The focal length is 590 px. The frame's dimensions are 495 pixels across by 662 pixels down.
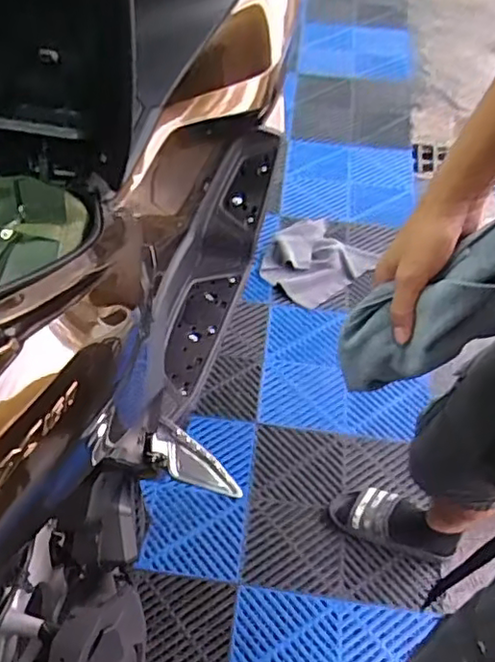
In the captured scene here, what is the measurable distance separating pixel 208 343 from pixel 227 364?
1.288 feet

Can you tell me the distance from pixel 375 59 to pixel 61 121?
206.9 cm

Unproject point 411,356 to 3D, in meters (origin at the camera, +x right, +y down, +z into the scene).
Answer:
(0.148, 0.032, 0.580)

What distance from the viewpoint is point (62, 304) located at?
53.6 centimetres

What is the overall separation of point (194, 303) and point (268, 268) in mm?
599

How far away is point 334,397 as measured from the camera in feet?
4.838

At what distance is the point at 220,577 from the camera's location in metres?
1.114

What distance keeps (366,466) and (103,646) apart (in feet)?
2.732

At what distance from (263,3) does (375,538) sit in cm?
94.9

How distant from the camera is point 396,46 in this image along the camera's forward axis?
2765mm

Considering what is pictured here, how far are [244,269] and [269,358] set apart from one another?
32.3 cm

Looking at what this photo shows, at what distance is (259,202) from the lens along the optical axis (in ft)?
4.436

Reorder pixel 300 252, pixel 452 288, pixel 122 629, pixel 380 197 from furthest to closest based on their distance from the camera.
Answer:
1. pixel 380 197
2. pixel 300 252
3. pixel 122 629
4. pixel 452 288

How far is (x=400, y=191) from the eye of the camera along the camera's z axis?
86.31 inches

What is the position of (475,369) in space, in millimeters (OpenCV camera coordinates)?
(249, 53, 706)

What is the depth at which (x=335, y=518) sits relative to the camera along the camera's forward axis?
4.046ft

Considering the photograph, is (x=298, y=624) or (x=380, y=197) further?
(x=380, y=197)

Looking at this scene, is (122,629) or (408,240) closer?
(408,240)

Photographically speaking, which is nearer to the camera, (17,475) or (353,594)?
(17,475)

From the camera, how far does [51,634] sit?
623mm

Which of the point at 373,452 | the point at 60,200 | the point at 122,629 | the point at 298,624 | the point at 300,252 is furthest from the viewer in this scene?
the point at 300,252

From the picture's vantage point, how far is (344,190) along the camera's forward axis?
2169 millimetres

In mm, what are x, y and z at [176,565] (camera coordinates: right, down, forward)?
(-141, 475, 1128)
